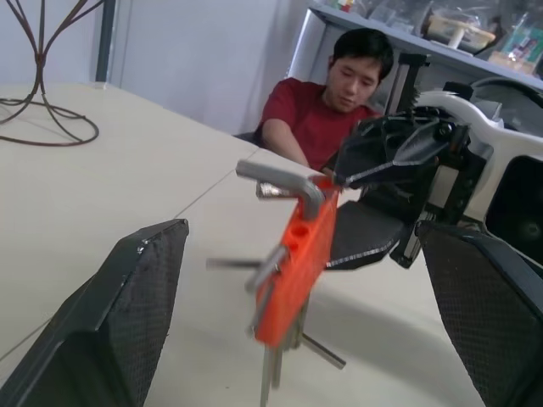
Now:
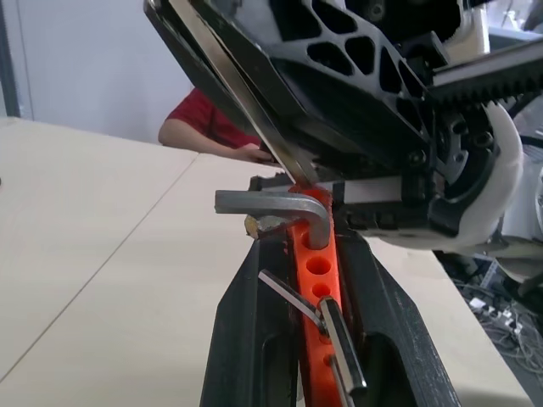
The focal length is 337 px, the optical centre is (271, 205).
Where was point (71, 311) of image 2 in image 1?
hidden
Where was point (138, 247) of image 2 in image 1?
[206, 210]
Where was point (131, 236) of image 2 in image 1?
[200, 200]
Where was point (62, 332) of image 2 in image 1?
hidden
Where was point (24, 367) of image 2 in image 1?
hidden
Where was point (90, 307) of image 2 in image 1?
hidden
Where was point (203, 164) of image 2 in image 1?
[263, 158]
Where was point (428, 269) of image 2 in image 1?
hidden
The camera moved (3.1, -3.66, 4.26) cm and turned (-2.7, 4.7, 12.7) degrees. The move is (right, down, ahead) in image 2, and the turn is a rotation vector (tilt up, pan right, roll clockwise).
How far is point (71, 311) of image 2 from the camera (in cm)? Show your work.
In image 1: hidden, so can't triangulate
Depth ≈ 26.4 cm
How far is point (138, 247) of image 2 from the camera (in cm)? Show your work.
In image 1: (206, 210)
Lens distortion: small
Corrected for the turn = (206, 210) rotated by (2.7, -4.7, -12.7) degrees = (178, 212)
Parallax in x = 178 - 138 = 40 px
Pixels from centre = 178 - 271 = -93 px
Depth = (focal length * move right - pixels from centre * move ahead) / parallax = (337 * 3.1 - (-93) * 4.26) / 40 = (1044.7 - (-396.18)) / 40 = 1440.88 / 40 = 36.0 cm
